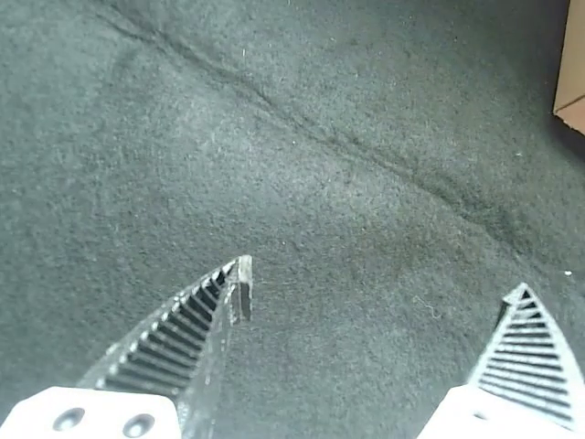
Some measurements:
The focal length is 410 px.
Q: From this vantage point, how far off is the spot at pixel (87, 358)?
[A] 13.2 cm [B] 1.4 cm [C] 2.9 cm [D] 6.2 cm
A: A
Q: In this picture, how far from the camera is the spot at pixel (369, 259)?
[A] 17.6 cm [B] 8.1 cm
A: A
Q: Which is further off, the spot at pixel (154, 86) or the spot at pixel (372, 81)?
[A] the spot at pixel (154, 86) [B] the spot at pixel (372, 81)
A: B
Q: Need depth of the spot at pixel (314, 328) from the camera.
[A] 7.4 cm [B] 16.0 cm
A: B
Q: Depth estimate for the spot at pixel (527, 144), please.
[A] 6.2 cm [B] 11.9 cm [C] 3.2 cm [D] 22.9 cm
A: D
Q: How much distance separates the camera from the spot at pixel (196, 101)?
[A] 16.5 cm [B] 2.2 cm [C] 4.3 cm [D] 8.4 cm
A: A
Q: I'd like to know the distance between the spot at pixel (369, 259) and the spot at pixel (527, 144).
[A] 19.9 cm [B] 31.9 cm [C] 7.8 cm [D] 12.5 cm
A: D
